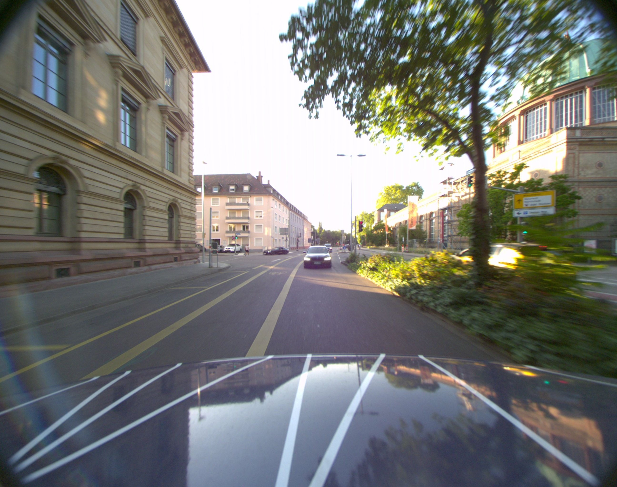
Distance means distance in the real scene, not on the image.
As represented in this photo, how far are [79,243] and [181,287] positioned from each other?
3.92 meters

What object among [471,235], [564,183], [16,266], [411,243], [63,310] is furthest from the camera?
[411,243]

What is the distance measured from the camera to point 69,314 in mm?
5404

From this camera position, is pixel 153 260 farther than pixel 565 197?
No

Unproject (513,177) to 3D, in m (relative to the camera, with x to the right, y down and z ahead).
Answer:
(17.99, -5.98, 19.09)

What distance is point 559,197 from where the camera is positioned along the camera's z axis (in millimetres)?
16162

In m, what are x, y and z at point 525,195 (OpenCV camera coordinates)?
(15.08, -3.50, 15.15)

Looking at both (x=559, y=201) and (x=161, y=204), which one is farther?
(x=559, y=201)

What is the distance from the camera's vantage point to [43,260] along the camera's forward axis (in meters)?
7.04

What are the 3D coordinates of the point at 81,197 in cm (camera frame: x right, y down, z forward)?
(-886, -188, 842)

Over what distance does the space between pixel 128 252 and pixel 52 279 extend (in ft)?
12.6

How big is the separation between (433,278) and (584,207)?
22163mm

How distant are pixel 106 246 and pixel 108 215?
140 centimetres

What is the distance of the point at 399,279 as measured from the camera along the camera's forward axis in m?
7.17

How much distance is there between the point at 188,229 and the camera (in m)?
16.3

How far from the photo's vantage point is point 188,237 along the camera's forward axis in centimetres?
1608

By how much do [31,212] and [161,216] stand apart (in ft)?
21.0

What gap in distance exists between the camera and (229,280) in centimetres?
1087

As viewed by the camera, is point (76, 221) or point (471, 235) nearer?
point (471, 235)

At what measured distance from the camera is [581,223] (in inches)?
679

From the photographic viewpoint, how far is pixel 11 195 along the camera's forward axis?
6370mm

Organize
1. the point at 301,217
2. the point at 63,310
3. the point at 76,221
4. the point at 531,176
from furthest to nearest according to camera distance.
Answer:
the point at 301,217, the point at 531,176, the point at 76,221, the point at 63,310

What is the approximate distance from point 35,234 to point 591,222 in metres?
33.2
